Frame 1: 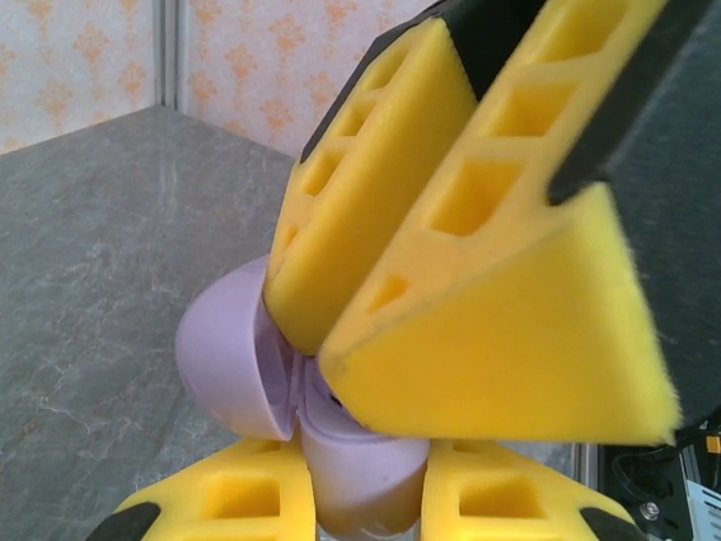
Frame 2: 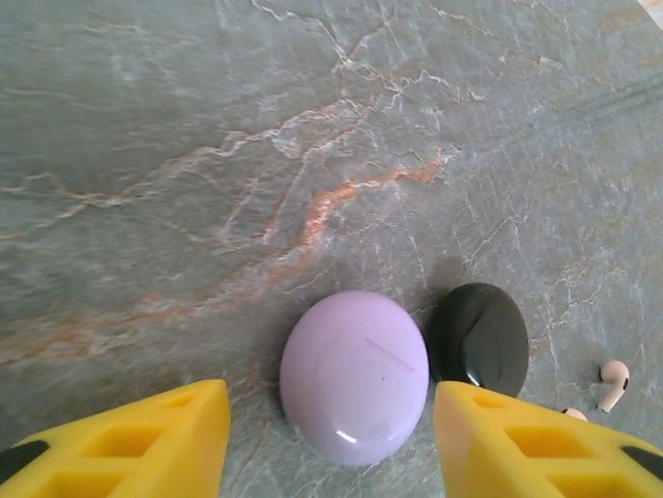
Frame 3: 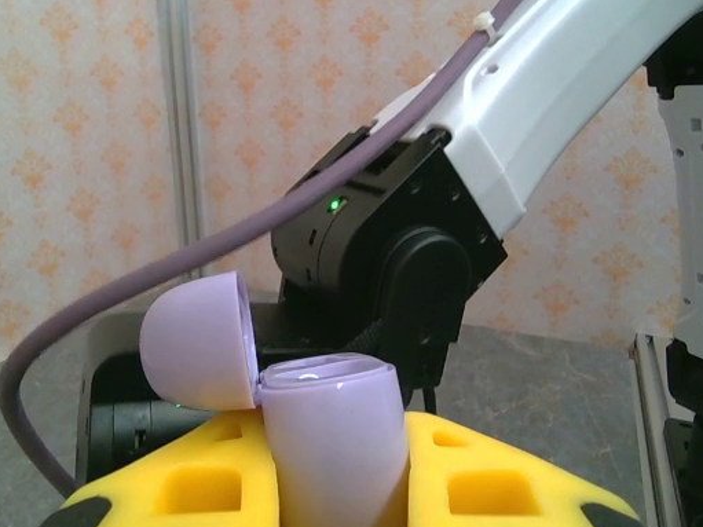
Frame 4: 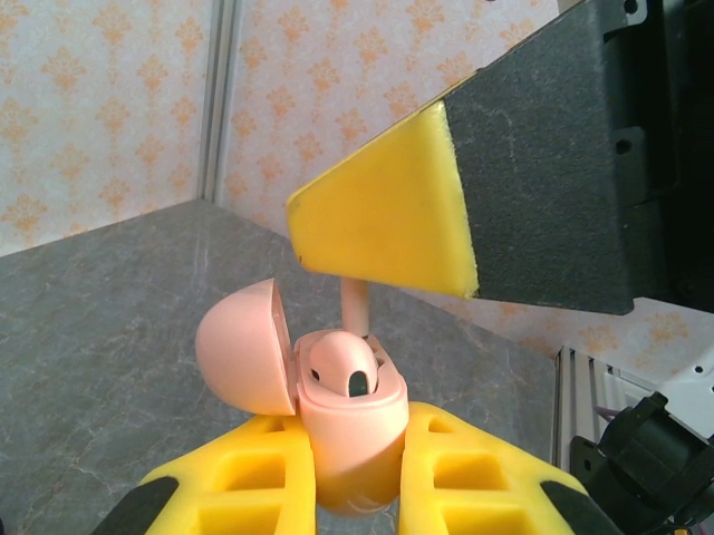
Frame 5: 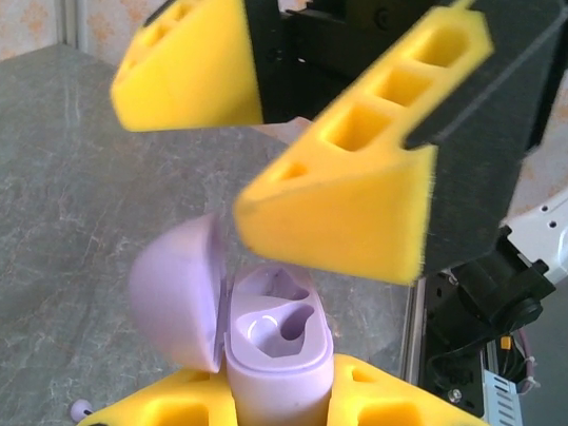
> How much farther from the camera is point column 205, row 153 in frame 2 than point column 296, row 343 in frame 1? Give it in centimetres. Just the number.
3.3
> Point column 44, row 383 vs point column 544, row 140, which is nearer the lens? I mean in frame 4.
point column 544, row 140
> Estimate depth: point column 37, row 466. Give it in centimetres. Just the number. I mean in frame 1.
32.3
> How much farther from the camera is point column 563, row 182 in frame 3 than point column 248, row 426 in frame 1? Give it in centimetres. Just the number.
64.6
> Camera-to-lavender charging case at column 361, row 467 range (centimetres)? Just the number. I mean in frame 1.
6.9
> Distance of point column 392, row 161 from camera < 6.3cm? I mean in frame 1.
no
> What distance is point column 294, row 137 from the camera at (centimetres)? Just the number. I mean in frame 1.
80.9
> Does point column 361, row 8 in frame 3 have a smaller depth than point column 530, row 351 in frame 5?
no
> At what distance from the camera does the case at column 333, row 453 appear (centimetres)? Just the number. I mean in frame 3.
6.9
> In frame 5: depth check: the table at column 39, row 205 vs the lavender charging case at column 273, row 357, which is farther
table
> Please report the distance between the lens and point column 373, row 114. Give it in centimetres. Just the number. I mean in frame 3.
79.3
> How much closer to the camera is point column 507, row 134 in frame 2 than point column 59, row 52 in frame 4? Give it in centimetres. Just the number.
33.6
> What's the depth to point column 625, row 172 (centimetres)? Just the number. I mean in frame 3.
68.5
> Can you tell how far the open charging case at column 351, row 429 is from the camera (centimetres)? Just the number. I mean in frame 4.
7.3
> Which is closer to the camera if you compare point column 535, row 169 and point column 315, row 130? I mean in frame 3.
point column 535, row 169
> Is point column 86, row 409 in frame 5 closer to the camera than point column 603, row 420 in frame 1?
no
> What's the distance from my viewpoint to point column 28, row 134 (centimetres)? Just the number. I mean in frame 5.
54.1
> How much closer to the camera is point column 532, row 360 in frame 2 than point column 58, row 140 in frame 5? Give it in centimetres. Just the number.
34.7
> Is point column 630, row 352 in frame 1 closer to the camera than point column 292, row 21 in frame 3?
yes
